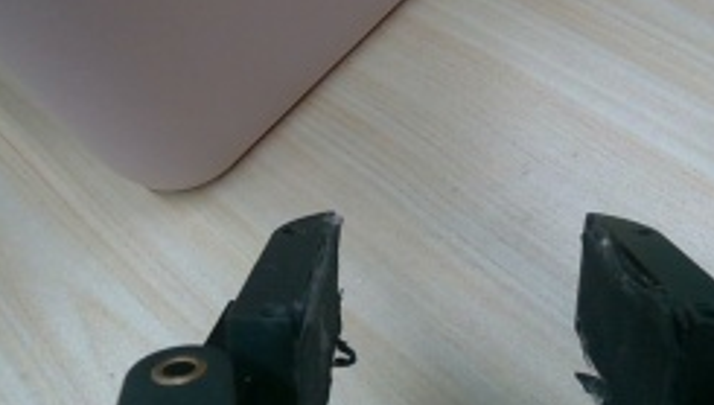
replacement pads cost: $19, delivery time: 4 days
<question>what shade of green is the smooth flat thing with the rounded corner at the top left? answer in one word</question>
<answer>pinkish</answer>
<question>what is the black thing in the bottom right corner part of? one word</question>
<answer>gripper</answer>
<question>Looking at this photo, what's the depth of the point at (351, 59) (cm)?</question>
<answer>About 18.8 cm.</answer>
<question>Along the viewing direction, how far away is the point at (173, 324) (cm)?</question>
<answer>About 15.6 cm.</answer>
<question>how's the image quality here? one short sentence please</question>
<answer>it's a bit soft and low-res, with fairly even lighting.</answer>
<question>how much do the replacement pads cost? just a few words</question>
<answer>they cost $19</answer>
